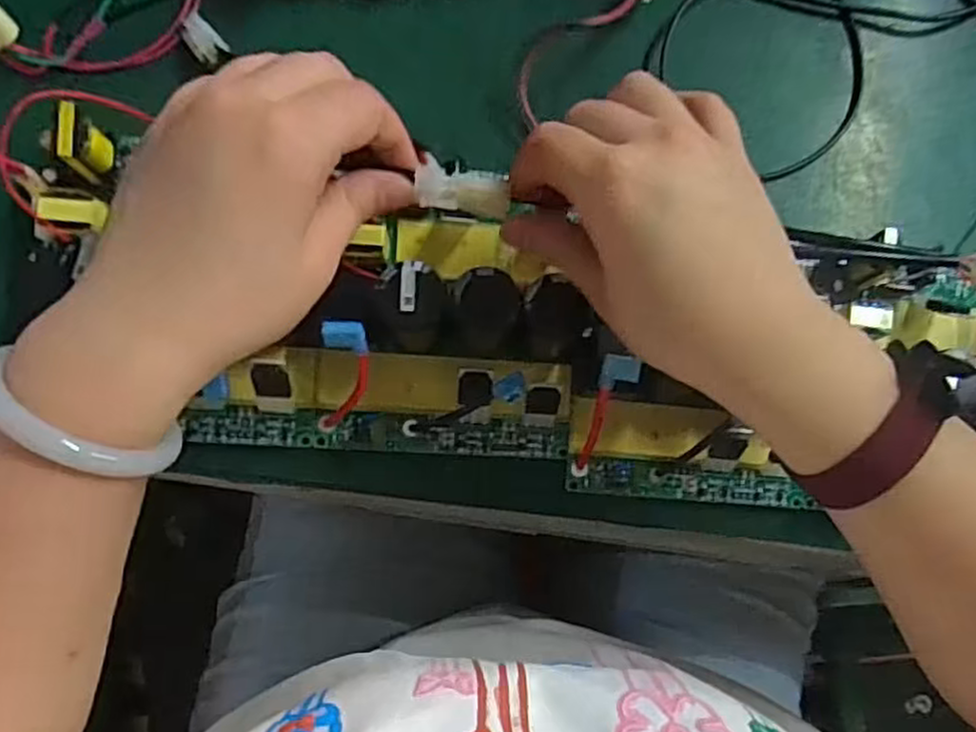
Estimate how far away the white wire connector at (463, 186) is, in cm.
29.6
